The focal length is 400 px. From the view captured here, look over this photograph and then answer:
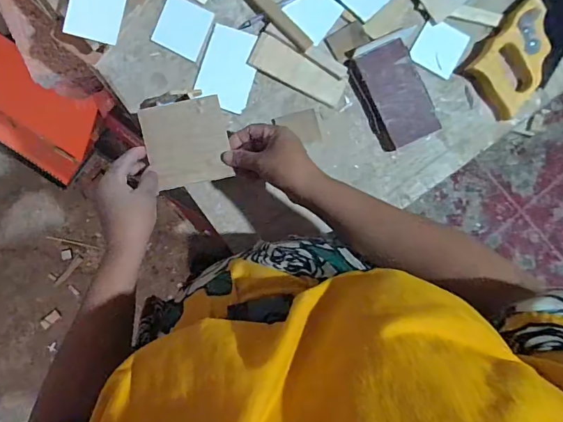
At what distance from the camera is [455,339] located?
26.9 centimetres

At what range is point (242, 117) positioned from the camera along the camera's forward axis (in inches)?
21.89

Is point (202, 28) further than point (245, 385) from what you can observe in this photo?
Yes

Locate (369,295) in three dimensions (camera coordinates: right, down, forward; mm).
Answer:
(56, 56, 287)

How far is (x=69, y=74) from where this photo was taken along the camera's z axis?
61.3 cm

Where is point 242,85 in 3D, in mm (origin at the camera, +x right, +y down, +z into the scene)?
(-58, -177, 553)

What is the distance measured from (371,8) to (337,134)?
17.8 cm

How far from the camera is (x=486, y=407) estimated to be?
0.703 feet

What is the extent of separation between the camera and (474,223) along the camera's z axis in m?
1.269

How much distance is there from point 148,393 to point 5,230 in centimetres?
120.7

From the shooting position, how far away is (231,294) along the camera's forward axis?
1.170 ft

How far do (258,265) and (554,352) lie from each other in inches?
8.39

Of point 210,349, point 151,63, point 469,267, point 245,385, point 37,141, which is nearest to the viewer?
point 245,385

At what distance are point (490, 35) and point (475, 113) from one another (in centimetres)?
10.8

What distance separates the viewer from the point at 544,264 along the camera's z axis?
130.1cm

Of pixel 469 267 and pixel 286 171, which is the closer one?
pixel 469 267

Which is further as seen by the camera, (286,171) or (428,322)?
(286,171)

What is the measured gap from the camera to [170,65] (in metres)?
0.531

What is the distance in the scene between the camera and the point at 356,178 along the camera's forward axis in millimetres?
596

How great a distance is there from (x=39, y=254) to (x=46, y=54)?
33.09 inches

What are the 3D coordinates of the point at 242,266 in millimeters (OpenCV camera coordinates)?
(-40, 51, 377)

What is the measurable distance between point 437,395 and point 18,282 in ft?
4.368

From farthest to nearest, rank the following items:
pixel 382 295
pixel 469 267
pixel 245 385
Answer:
pixel 469 267 > pixel 382 295 > pixel 245 385
